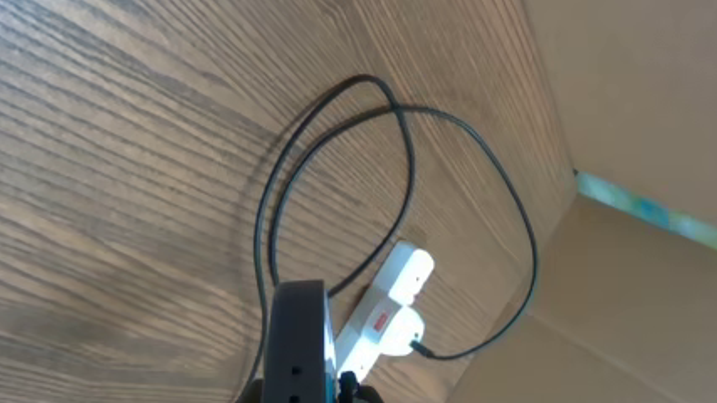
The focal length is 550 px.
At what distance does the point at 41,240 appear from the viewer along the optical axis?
283 mm

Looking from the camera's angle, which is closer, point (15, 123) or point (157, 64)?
point (15, 123)

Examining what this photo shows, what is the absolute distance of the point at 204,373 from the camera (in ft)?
1.394

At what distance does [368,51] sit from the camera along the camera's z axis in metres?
0.414

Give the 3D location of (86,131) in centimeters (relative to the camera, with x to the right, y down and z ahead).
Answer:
(-14.4, -3.7, 27.9)

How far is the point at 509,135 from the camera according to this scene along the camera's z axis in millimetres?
644

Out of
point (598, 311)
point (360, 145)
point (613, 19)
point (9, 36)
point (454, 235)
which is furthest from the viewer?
point (598, 311)

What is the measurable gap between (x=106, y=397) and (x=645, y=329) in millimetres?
724

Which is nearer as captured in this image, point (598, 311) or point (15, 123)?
point (15, 123)

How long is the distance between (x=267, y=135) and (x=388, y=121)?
0.129 meters

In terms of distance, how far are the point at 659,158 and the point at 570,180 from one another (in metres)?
0.184

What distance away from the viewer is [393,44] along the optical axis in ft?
1.414

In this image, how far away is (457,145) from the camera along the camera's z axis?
567mm

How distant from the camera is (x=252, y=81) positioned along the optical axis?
1.138 ft

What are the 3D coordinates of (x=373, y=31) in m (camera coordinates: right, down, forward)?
(0.010, -0.126, 0.410)

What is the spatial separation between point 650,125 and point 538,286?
1.117 ft

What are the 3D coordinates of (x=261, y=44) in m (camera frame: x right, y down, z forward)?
(-0.061, -0.098, 0.339)

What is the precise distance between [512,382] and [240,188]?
63.1 centimetres

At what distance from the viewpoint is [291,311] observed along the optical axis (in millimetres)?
87

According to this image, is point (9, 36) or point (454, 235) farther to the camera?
point (454, 235)

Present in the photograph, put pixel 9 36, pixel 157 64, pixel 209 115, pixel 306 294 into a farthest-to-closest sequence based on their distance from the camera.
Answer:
pixel 209 115
pixel 157 64
pixel 9 36
pixel 306 294

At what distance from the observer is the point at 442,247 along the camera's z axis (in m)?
0.638

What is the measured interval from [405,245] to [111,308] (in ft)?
0.985
